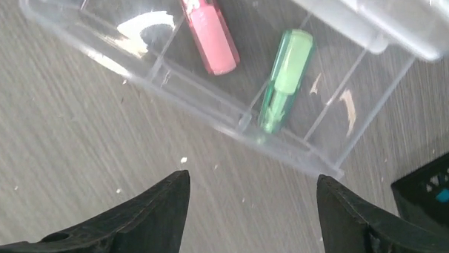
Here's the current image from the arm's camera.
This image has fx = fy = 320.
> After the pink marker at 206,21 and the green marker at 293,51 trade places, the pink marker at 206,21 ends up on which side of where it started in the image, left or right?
right
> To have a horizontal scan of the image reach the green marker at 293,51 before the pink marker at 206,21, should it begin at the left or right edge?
right
